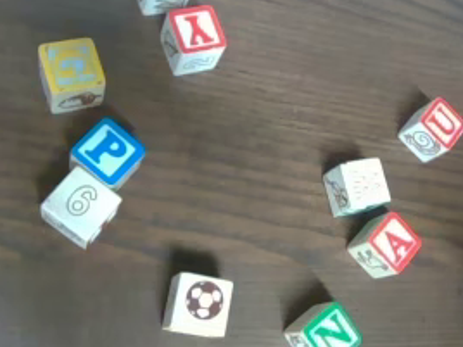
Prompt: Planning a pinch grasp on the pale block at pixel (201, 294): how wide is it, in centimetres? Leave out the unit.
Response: 3.4

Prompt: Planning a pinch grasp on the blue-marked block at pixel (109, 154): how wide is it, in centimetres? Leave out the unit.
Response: 3.2

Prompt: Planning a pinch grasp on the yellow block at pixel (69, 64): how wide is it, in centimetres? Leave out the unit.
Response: 3.1

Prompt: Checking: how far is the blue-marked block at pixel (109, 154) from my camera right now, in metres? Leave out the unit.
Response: 0.306

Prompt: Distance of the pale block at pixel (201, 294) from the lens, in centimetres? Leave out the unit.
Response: 30.5

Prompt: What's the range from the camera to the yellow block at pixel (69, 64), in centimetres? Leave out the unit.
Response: 31.1

